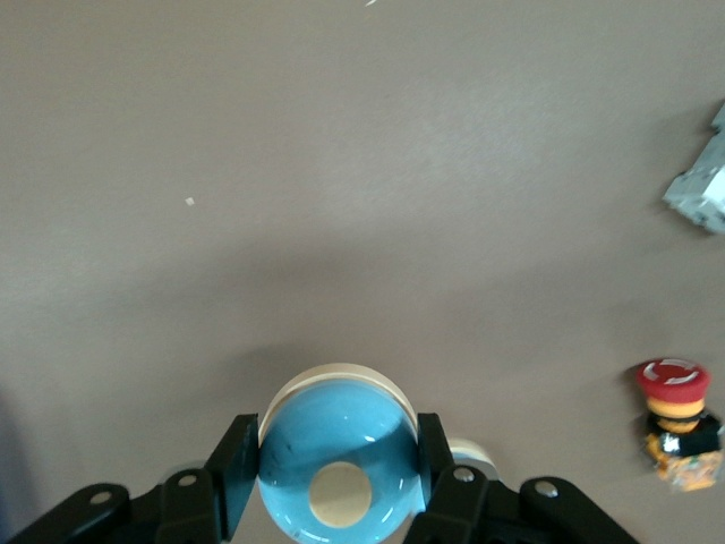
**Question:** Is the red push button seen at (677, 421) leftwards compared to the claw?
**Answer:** no

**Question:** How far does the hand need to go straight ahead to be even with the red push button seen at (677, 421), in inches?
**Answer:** 4.0 inches

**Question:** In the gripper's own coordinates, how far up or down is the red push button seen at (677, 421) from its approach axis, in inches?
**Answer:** 1.7 inches down

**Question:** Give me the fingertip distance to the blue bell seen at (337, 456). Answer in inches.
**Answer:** 1.2 inches

